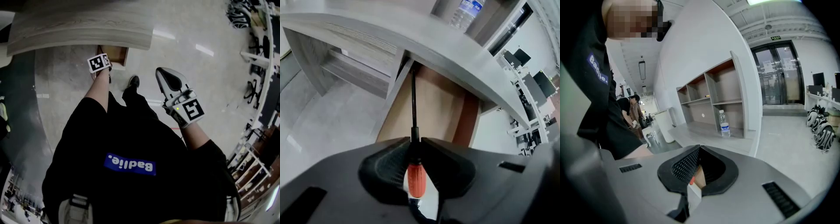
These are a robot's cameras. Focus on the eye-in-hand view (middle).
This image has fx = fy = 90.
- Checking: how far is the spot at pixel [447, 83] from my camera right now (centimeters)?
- Maybe 21.3 centimeters.
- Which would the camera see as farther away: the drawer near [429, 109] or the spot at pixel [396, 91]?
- Probably the drawer near [429, 109].
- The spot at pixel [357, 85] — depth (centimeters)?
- I'd estimate 51.2 centimeters.
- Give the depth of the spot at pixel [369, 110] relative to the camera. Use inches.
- Roughly 25.4 inches.
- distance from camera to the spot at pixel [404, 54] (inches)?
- About 4.4 inches from the camera.
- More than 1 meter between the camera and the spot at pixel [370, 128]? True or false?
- False
